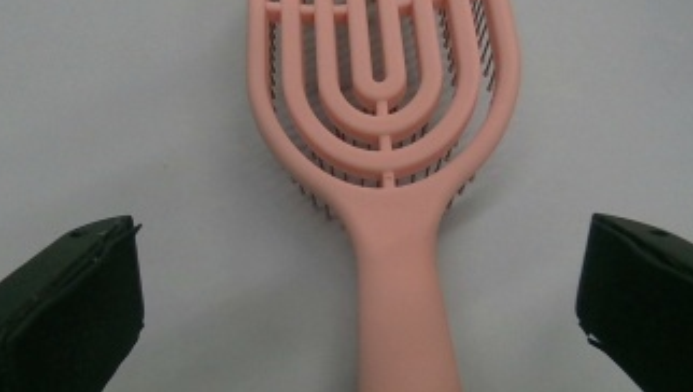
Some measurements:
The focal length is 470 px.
### Depth to the handle, please. [centimetres] Digits only.
10.9

